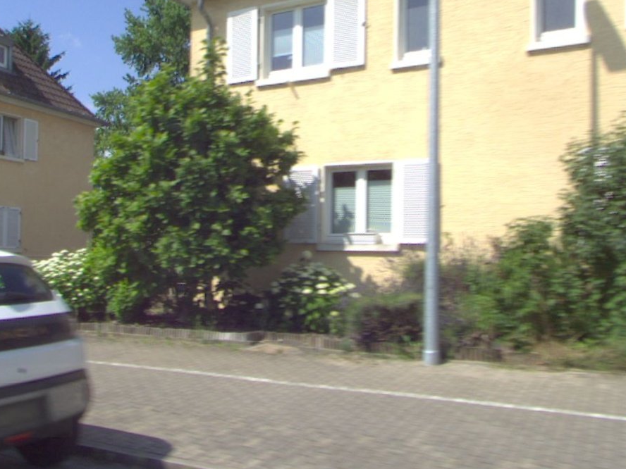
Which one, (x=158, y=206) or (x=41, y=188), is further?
(x=41, y=188)

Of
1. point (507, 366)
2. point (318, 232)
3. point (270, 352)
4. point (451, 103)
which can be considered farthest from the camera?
point (318, 232)

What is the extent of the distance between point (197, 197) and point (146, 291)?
1.77m

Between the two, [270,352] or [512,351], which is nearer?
[512,351]

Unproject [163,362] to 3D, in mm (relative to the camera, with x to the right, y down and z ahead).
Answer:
(-1840, 1506, 8304)

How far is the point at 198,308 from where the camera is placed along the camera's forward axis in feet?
37.1

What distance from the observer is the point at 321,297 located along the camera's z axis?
35.2 ft

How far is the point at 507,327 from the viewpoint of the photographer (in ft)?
28.7

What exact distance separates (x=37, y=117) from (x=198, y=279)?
14.8m

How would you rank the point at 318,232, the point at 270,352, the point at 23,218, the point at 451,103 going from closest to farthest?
the point at 270,352 → the point at 451,103 → the point at 318,232 → the point at 23,218

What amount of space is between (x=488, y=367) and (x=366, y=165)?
4.65 m

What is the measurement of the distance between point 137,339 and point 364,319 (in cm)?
360

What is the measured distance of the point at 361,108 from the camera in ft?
39.1

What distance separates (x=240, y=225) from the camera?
437 inches

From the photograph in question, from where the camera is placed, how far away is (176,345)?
9.77 meters

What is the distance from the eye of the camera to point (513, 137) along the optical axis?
1082 cm

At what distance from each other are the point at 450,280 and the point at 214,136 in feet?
13.6

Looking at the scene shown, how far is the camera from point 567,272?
375 inches

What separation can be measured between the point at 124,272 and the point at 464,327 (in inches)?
201

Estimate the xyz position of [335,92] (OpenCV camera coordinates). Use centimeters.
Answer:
(36, -238, 1219)

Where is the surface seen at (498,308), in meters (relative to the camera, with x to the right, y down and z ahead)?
(2.39, 0.93, 9.35)

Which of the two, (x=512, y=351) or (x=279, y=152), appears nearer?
(x=512, y=351)

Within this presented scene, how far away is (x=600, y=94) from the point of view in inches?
407
